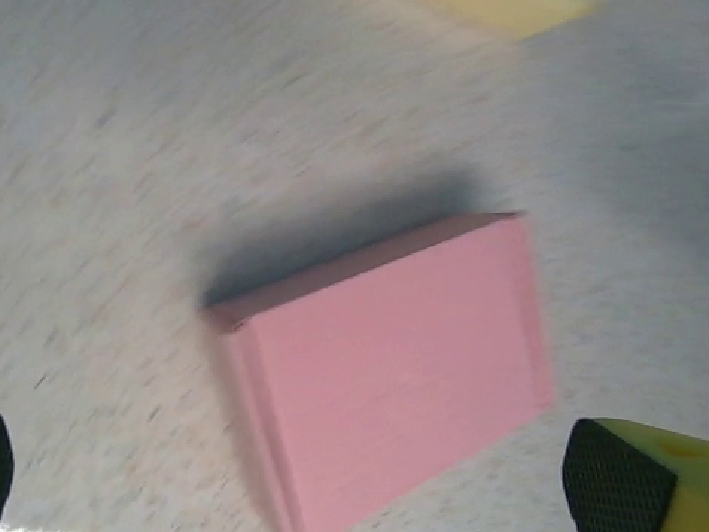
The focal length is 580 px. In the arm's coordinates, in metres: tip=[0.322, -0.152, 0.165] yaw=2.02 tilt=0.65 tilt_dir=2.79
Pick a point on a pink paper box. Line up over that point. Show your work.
Pink paper box: pixel (383, 364)
Spot straight below the gripper: (100, 304)
Error right in the picture: about 0.108 m
Error up in the picture: about -0.027 m
Picture right, in the arm's axes = (cos(yaw), sin(yaw)) = (cos(2.02), sin(2.02)) = (-0.434, 0.901)
Picture up, in the arm's axes = (-sin(yaw), cos(yaw)) = (-0.901, -0.434)
Move = error right * picture right + error up * picture up = 0.108 * (-0.434, 0.901) + (-0.027) * (-0.901, -0.434) = (-0.023, 0.109) m
Goal = tip + move = (0.322, -0.152) + (-0.023, 0.109) = (0.299, -0.043) m
Length of the move = sqrt((-0.023)^2 + 0.109^2) = 0.111 m
Lined up already (within 0.02 m)? 0.111 >= 0.02, so no
